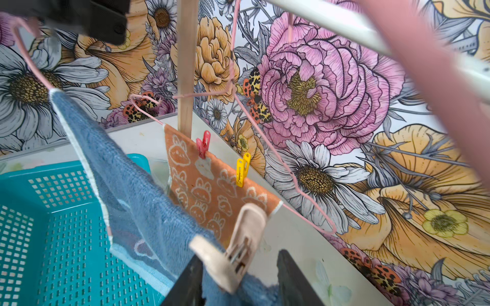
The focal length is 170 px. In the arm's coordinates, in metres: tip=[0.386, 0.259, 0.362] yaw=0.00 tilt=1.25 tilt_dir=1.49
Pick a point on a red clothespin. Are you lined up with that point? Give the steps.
Red clothespin: at (203, 144)
Spot straight below the gripper: (241, 257)
Gap right in the picture ≈ -0.042 m
Gap up in the picture ≈ 0.190 m
Picture right, in the arm's axes = (cos(yaw), sin(yaw)) = (cos(0.00), sin(0.00)) = (1.000, 0.000)
Picture up, in the arm's axes = (-sin(yaw), cos(yaw)) = (0.000, 1.000)
Move = gap right * picture right + gap up * picture up = -0.042 * (1.000, 0.000) + 0.190 * (0.000, 1.000) = (-0.042, 0.190) m
Target = tip + move = (0.386, 0.259) + (-0.042, 0.190) = (0.344, 0.449) m
Distance to move = sqrt((-0.042)^2 + 0.190^2) = 0.195 m
Lined up (within 0.02 m)? 0.195 >= 0.02, so no
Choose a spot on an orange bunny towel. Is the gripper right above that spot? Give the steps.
Orange bunny towel: at (209, 186)
Spot straight below the gripper: (241, 257)
Gap right in the picture ≈ -0.020 m
Gap up in the picture ≈ 0.191 m
Picture right, in the arm's axes = (cos(yaw), sin(yaw)) = (cos(0.00), sin(0.00)) = (1.000, 0.000)
Picture up, in the arm's axes = (-sin(yaw), cos(yaw)) = (0.000, 1.000)
Move = gap right * picture right + gap up * picture up = -0.020 * (1.000, 0.000) + 0.191 * (0.000, 1.000) = (-0.020, 0.191) m
Target = tip + move = (0.386, 0.259) + (-0.020, 0.191) = (0.366, 0.450) m
Distance to move = sqrt((-0.020)^2 + 0.191^2) = 0.192 m
Lined up (within 0.02 m)? 0.192 >= 0.02, so no
